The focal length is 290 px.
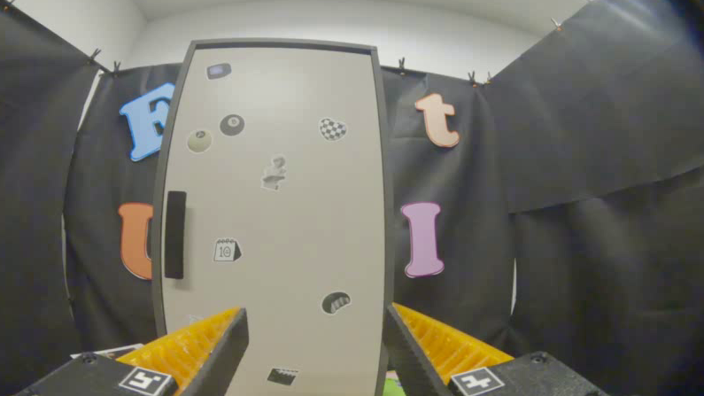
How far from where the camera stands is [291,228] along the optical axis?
1.380 ft

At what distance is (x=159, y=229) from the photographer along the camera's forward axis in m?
0.368

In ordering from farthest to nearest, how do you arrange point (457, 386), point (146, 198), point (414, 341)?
1. point (146, 198)
2. point (414, 341)
3. point (457, 386)

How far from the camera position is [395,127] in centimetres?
123.2

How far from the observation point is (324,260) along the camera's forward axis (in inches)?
16.68

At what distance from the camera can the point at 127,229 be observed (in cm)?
89.5

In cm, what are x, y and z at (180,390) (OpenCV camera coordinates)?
(-5.3, 7.3, 6.2)

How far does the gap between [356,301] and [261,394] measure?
25.1 cm

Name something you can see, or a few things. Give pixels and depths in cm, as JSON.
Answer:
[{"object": "handle", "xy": [174, 234], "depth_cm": 35.6}, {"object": "cabinet", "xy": [275, 229], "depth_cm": 41.5}]

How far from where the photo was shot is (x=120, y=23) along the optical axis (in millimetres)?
1269

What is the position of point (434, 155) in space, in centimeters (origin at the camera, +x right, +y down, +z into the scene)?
(36.2, -21.1, 122.0)

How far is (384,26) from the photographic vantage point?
1624mm

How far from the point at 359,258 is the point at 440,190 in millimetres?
853

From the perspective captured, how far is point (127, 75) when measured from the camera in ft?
3.423

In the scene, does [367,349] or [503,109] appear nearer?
[367,349]

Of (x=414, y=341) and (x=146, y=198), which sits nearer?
(x=414, y=341)

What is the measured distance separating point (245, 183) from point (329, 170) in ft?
0.432

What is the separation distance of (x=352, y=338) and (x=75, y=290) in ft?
4.307
